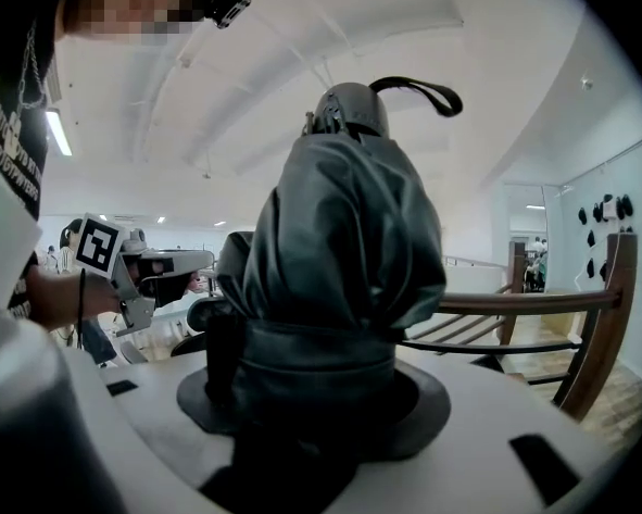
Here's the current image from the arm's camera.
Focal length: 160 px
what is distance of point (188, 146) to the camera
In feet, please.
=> 7.5 ft.
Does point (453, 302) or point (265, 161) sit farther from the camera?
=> Point (265, 161).
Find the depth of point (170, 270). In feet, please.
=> 0.5 ft.
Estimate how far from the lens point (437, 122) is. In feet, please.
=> 7.1 ft.
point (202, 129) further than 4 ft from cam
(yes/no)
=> Yes.
